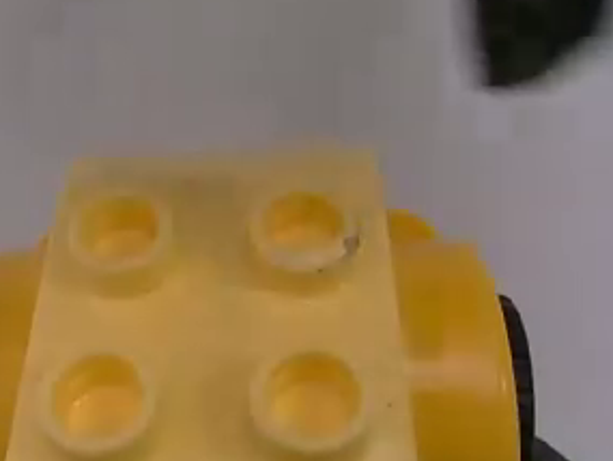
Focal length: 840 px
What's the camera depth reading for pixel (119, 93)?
Approx. 5.8 in.
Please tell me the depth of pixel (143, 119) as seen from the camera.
Approx. 5.6 in.
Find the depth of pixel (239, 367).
Approx. 2.6 in.
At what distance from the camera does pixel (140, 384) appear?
Approx. 2.5 in.
